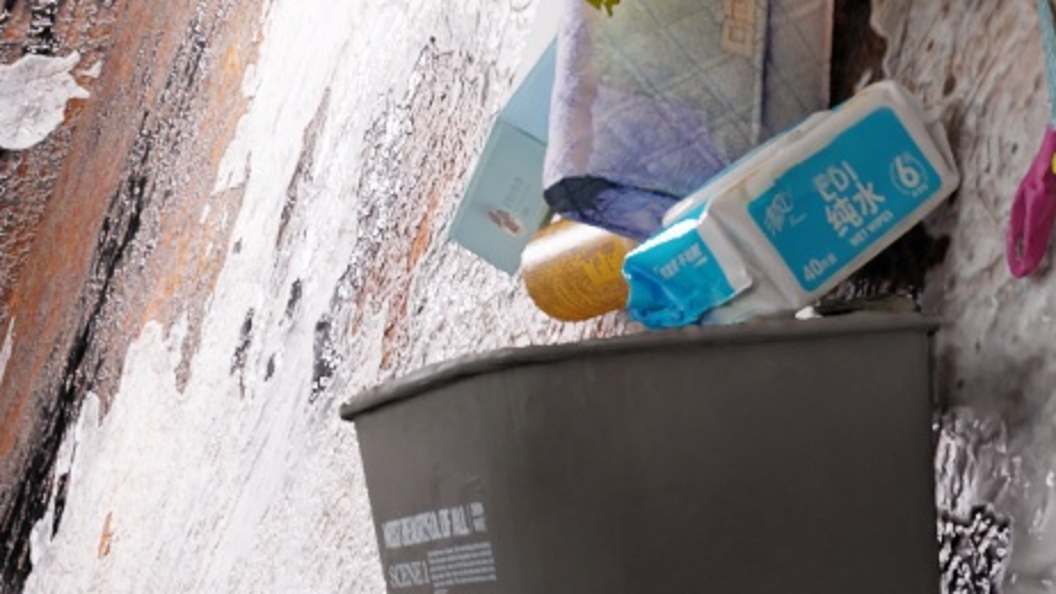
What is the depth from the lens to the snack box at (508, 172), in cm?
118.5
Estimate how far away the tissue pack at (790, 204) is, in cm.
88.3
